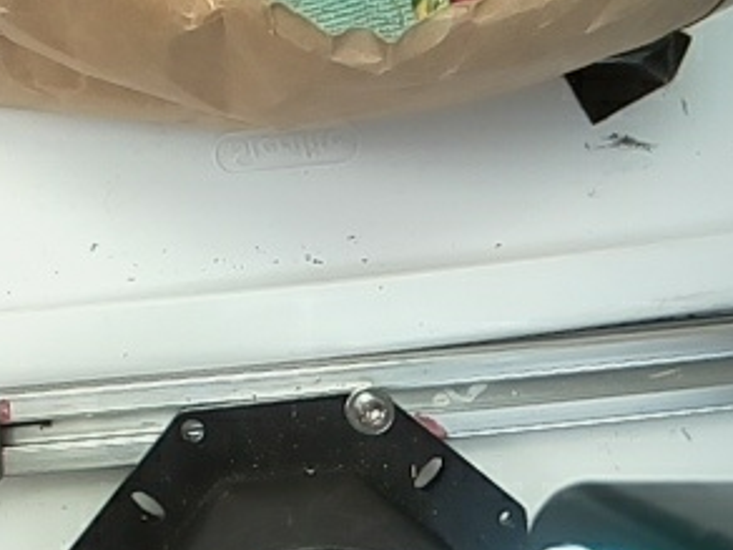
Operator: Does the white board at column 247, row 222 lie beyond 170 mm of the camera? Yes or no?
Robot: yes
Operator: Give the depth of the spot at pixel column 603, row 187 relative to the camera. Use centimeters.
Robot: About 30.1 cm.
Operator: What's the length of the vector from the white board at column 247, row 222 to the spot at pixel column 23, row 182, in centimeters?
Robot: Approximately 7.8 cm.
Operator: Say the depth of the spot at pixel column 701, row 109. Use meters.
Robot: Around 0.309 m.
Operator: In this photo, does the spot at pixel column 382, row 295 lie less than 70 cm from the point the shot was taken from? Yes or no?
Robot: yes
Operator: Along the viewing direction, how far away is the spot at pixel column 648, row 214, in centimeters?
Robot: 30.3 cm, roughly.
